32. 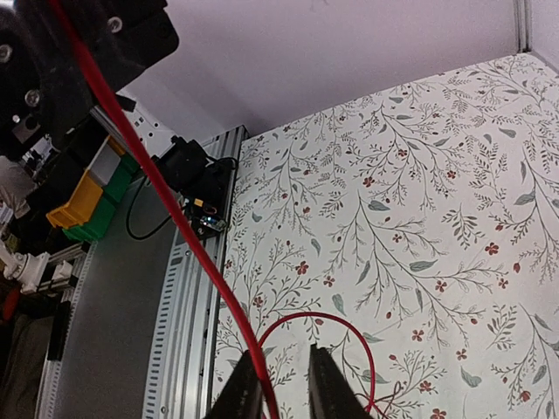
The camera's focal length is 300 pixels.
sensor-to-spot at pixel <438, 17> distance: 47.1 cm.
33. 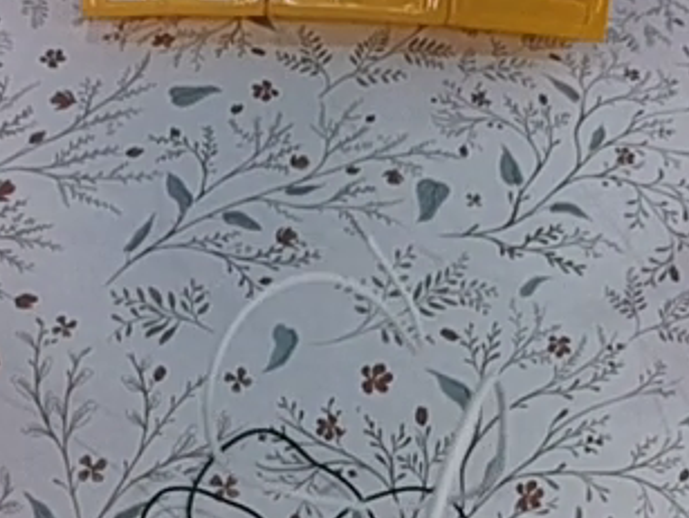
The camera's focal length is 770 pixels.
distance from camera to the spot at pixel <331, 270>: 40.8 cm.
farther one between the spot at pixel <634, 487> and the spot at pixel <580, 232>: The spot at pixel <580, 232>.
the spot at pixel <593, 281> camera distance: 43.0 cm.
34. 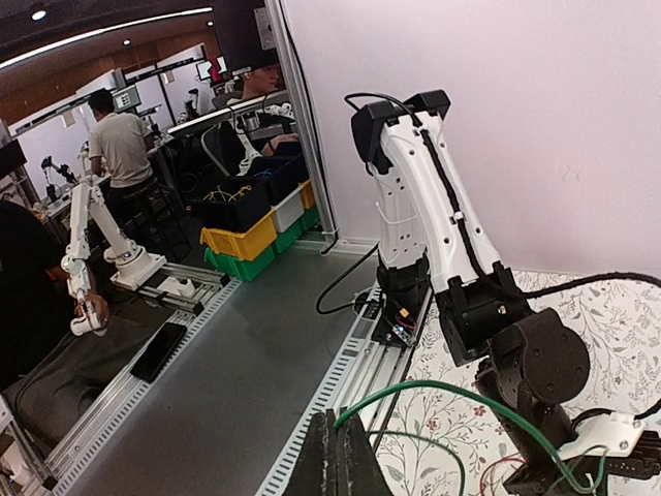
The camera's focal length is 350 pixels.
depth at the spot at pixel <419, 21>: 55.3 cm.
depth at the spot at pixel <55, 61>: 316.2 cm.
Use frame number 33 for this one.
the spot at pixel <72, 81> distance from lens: 45.5 cm.
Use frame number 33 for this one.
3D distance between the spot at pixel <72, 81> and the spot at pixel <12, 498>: 25.9 cm.
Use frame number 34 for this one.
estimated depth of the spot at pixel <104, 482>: 44.1 cm.
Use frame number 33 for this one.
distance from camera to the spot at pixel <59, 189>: 41.1 cm.
